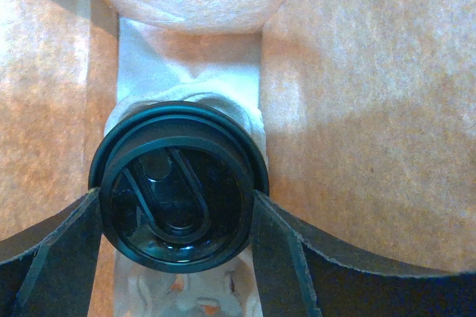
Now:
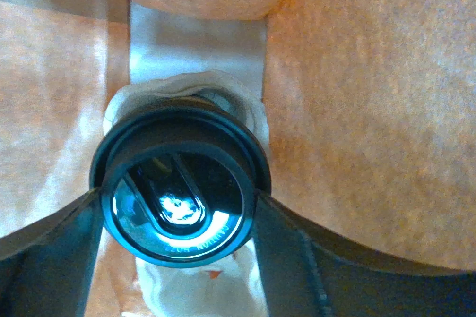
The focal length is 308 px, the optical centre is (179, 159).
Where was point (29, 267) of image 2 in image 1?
on the gripper
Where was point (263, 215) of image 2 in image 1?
on the gripper
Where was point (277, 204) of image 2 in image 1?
on the gripper
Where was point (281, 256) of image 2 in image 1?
on the gripper
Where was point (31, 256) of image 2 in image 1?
on the gripper
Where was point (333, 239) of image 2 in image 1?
on the gripper
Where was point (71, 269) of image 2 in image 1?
on the gripper
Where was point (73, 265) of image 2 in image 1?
on the gripper
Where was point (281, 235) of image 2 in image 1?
on the gripper
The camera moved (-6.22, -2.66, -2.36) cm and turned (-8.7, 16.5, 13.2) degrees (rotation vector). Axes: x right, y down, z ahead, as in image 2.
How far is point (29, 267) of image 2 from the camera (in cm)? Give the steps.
In image 1: it moves with the camera, so can't triangulate
Depth: about 7.5 cm
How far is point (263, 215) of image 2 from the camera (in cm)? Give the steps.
In image 1: it moves with the camera, so can't triangulate
Depth: about 12.7 cm
